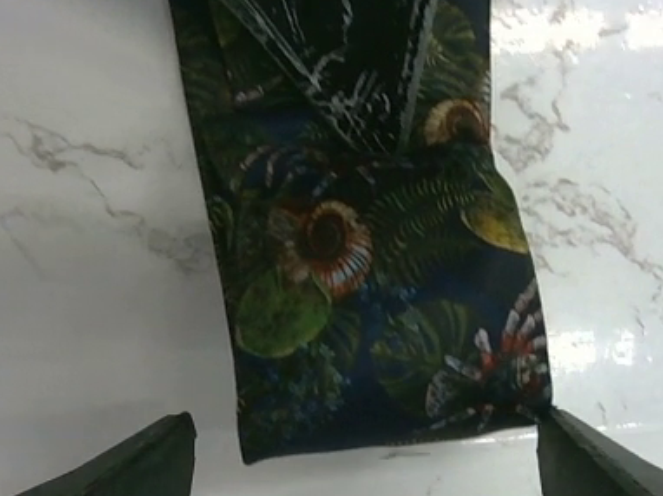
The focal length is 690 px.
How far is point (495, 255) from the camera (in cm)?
13.2
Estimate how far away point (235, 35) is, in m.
0.146
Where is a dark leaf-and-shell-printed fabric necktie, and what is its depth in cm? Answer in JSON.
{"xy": [379, 271], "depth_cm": 13.2}
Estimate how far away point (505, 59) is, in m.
0.162
